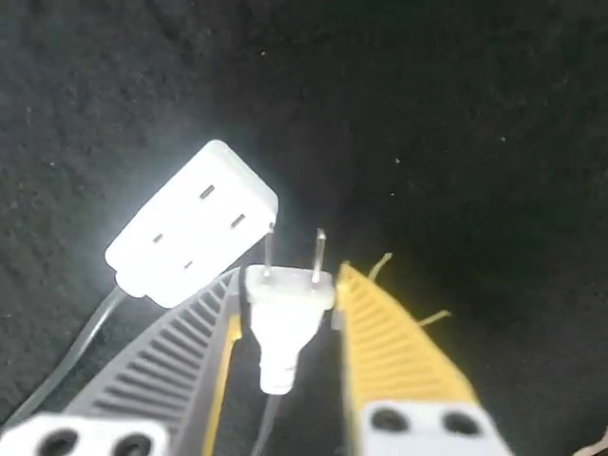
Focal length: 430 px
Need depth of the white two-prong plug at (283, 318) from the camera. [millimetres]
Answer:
128 millimetres
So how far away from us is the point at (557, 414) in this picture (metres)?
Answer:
0.181 metres
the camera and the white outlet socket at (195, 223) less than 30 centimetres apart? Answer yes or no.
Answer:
yes
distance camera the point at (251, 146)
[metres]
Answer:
0.146 metres
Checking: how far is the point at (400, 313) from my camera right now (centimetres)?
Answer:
10.6 centimetres
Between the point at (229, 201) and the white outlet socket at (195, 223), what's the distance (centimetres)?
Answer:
1.3 centimetres
